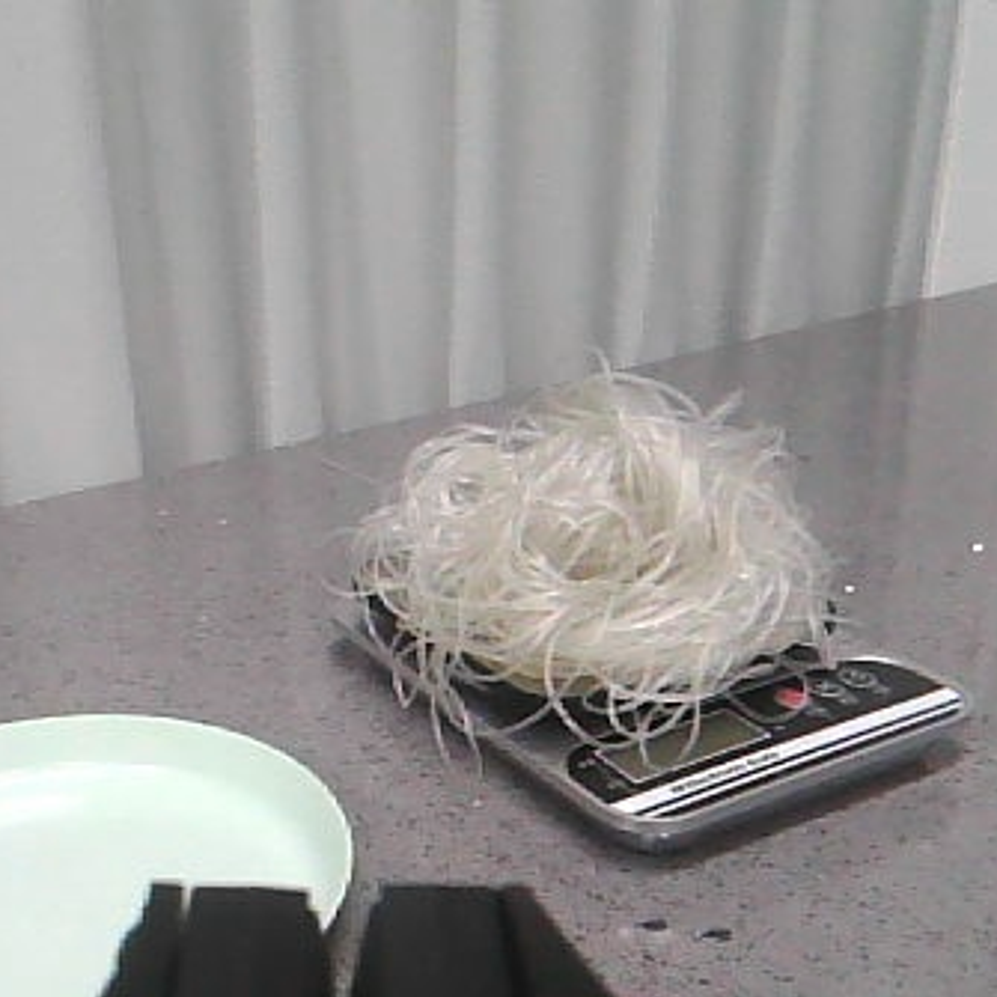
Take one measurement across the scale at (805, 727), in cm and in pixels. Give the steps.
Real size ≈ 14.5 cm
Opposite edges: (523, 773), (963, 721)
Size in the image = √((963 - 523)² + (773 - 721)²) = 443 px
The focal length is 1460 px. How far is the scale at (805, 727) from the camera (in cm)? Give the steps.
Distance = focal length · real size / size in the image = 1460 · 14.5 / 443 = 47.8 cm
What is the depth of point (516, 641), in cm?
47.6
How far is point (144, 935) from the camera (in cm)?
10.3
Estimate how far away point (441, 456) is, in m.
0.52
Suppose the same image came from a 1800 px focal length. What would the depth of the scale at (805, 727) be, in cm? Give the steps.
Distance = focal length · real size / size in the image = 1800 · 14.5 / 443 = 58.9 cm
